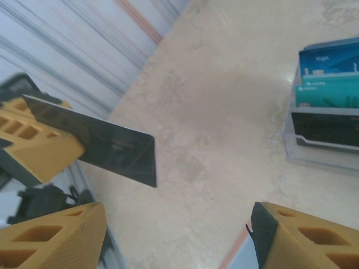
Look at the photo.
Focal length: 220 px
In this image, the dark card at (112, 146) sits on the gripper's left.
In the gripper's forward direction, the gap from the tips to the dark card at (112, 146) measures 46 mm.
